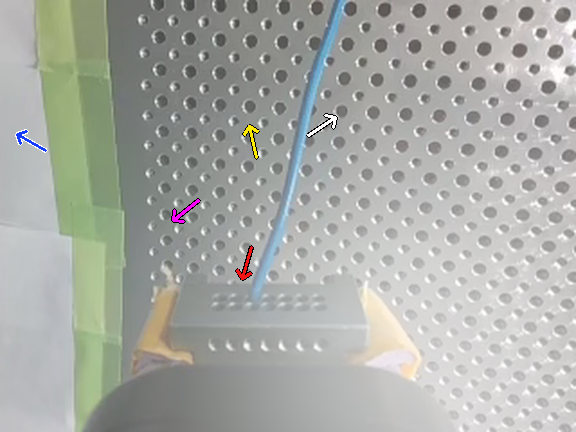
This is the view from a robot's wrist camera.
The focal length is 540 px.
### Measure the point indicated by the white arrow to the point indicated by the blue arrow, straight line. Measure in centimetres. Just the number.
22.6

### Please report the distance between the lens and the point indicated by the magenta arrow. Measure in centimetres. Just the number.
38.9

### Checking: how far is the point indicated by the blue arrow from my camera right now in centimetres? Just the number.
38.2

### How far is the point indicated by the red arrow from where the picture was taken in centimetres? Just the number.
39.7

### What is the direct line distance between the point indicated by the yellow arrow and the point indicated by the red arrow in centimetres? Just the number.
11.2

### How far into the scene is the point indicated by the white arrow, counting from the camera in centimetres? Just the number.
35.2

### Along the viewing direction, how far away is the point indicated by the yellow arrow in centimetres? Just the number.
36.1

